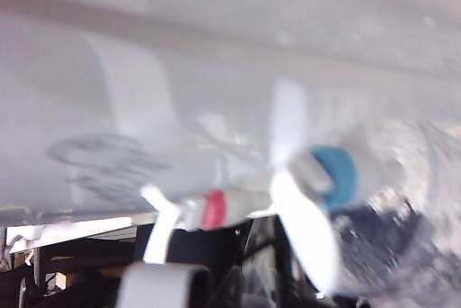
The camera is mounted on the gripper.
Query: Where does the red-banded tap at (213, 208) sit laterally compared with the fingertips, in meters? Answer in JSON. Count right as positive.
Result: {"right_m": -0.030}
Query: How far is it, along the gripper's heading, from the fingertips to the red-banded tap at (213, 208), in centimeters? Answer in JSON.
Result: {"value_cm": 10.5}
